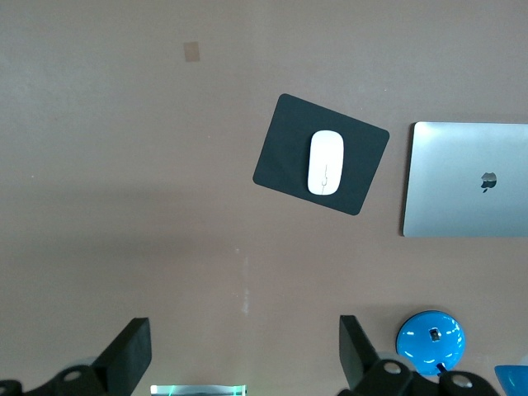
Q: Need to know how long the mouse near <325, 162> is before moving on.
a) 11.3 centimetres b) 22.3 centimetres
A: a
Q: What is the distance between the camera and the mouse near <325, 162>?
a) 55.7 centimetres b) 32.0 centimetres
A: a
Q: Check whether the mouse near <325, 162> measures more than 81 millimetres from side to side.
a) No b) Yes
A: a
